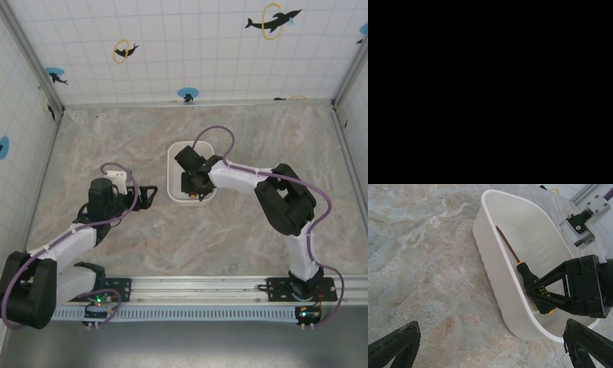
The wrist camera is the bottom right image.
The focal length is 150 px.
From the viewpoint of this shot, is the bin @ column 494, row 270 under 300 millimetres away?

Yes

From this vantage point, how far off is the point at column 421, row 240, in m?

The point at column 421, row 240 sits about 0.211 metres away.

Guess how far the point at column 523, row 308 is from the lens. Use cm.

The camera is 16.3 centimetres from the point at column 523, row 308.

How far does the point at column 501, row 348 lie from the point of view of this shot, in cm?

It's roughly 19.4 centimetres from the lens.

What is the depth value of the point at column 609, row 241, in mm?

677 millimetres or so.

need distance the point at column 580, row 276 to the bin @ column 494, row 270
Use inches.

They're about 4.1 inches apart.

